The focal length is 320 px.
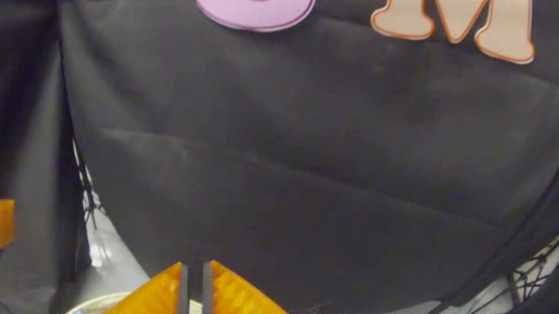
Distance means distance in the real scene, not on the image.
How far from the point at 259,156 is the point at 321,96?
0.619 feet

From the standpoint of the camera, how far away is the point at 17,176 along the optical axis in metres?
0.588

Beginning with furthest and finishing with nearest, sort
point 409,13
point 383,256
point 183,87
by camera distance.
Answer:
1. point 383,256
2. point 183,87
3. point 409,13

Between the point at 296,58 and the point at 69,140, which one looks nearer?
the point at 296,58

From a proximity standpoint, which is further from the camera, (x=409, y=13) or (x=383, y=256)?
(x=383, y=256)

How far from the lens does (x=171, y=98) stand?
624 mm

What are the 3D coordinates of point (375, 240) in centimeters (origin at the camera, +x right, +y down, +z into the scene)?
(23.0, 21.4, 68.2)

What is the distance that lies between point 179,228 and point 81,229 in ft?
1.234

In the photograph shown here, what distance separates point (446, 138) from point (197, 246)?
0.666m

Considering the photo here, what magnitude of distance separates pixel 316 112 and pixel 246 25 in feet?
0.742

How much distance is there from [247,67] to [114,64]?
12.39 inches

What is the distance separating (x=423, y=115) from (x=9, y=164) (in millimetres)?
943

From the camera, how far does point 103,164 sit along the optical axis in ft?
2.366

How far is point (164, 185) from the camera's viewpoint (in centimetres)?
71.2

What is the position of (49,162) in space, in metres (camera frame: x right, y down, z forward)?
(-0.583, 0.025, 0.643)

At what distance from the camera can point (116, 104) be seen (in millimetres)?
645

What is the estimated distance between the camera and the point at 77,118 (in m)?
0.681

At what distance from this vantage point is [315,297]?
2.675 feet

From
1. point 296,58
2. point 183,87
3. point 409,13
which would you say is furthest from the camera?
point 183,87

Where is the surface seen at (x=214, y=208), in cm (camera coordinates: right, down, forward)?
(-14.8, 14.0, 71.4)

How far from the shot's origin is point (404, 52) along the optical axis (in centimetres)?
48.5

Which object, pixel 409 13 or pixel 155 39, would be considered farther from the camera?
pixel 155 39

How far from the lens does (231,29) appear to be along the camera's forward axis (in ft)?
1.785
